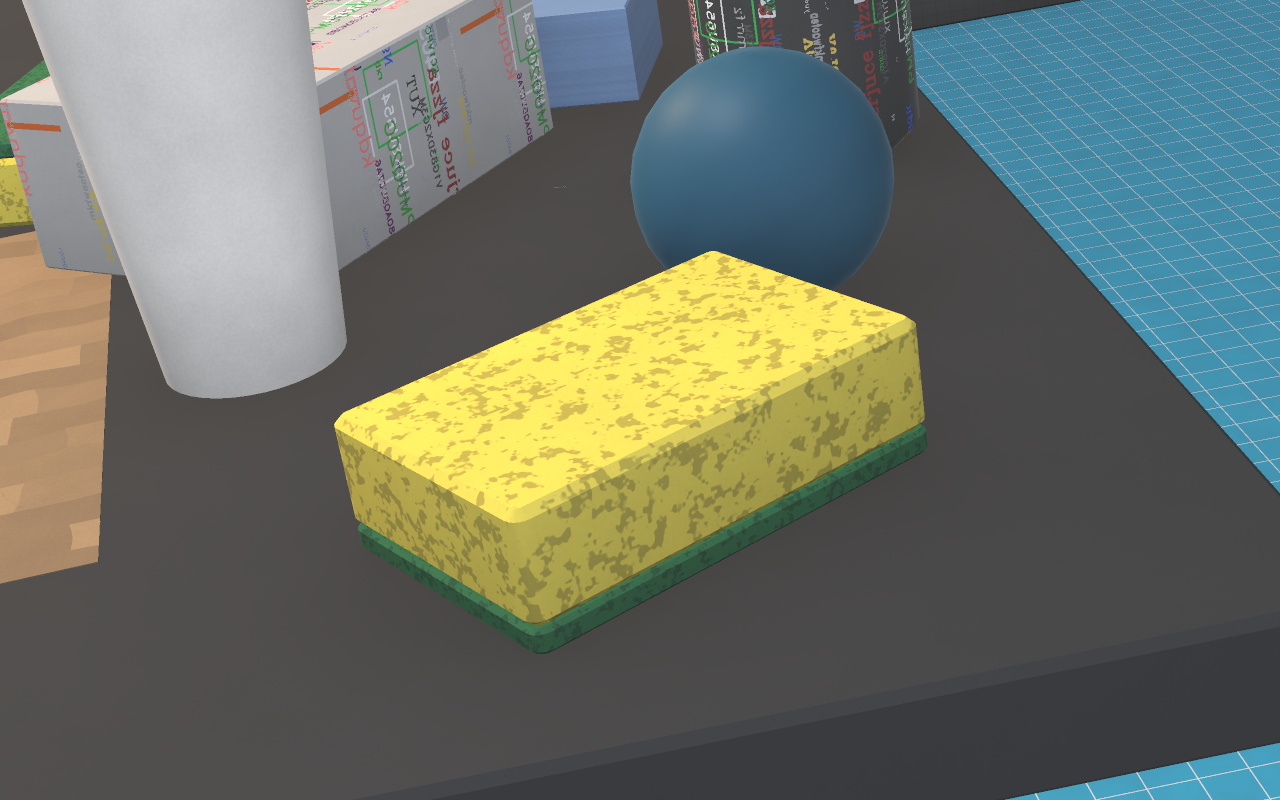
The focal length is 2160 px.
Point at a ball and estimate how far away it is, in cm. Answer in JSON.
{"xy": [764, 167], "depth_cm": 51.4}
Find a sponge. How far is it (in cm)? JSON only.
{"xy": [631, 443], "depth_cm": 42.9}
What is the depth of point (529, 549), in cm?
41.3
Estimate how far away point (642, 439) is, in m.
0.430
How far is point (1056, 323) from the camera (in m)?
0.526
